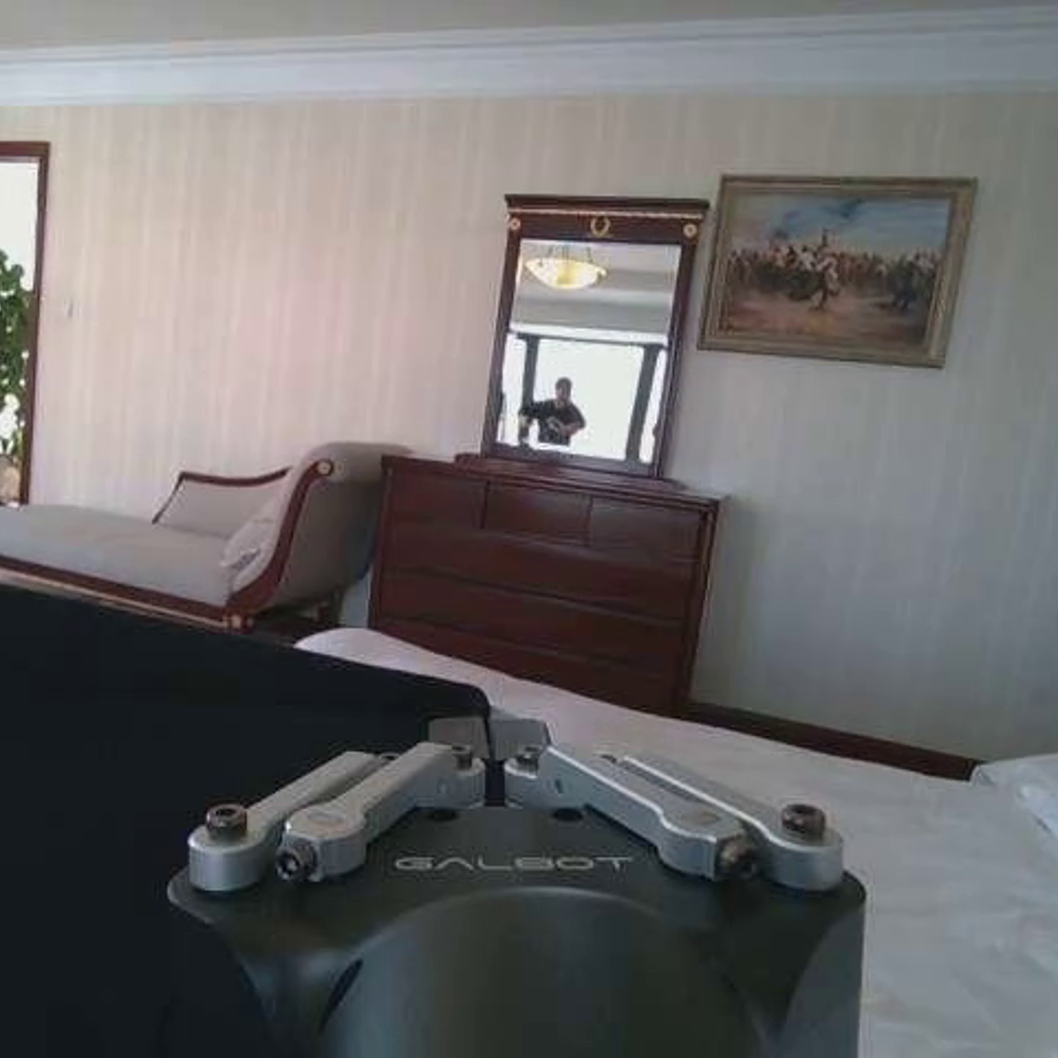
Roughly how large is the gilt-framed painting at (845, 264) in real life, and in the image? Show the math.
Actual size ≈ 80.1 cm
Edges: (714, 254), (960, 274)
Apparent size = sqrt((960 - 714)^2 + (274 - 254)^2) = 247 px
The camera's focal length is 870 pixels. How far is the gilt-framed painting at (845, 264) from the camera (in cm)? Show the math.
Distance from the camera = focal length * actual size / apparent size = 870 * 80.1 / 247 = 282.1 cm
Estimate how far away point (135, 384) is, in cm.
406.2
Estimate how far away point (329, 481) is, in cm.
298.9
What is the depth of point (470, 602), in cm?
306.2
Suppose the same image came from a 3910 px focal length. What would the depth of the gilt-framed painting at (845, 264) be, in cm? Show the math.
Distance from the camera = focal length * actual size / apparent size = 3910 * 80.1 / 247 = 1268.0 cm
